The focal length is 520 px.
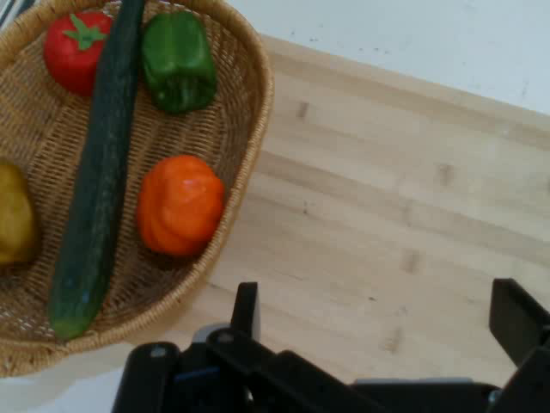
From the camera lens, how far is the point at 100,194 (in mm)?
405

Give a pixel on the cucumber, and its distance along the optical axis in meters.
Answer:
[99, 172], 0.411 meters

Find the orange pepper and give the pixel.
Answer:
(179, 204)

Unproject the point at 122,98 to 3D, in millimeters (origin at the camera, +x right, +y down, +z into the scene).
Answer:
(-130, -91, 443)

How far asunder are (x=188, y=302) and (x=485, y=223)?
0.919 ft

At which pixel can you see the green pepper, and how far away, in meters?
(177,59), 0.466 meters

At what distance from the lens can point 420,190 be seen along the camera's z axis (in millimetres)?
497

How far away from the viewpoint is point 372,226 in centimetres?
48.2

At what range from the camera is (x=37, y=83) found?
0.512 meters

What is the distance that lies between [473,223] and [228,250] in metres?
0.227

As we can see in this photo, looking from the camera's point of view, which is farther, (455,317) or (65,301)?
(455,317)

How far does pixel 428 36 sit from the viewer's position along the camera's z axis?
23.39 inches

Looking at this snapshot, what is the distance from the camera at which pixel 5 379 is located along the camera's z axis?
434mm

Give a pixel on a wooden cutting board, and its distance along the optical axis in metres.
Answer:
[386,215], 0.487 metres

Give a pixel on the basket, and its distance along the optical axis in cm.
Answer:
[258,111], 46.0 cm

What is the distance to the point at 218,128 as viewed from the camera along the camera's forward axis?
51.3cm

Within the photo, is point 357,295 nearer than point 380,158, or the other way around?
point 357,295

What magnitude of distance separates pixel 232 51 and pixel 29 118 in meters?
0.207

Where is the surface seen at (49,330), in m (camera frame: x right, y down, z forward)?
(-0.186, 0.103, 0.431)

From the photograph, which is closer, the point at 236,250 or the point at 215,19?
the point at 236,250

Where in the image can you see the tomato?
(76, 47)

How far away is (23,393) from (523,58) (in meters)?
0.594

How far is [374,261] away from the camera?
1.541ft
